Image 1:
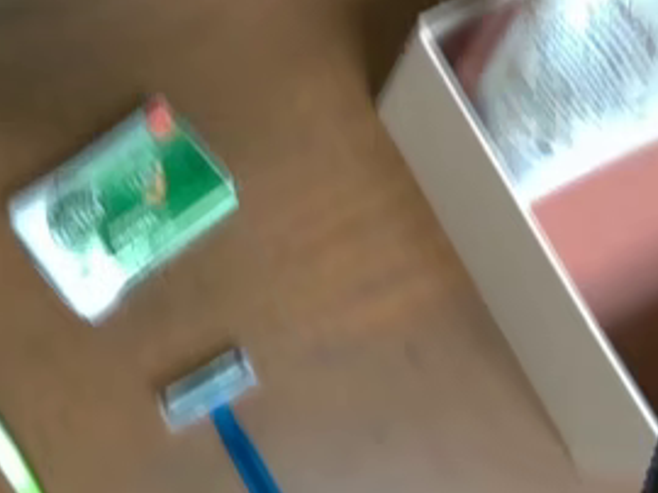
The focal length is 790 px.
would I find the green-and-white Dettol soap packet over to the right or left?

left

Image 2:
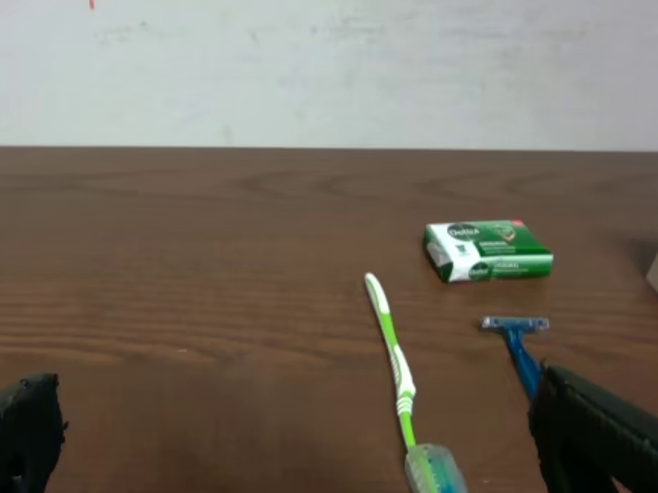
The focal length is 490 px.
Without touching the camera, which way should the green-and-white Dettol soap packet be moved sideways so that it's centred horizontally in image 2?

left

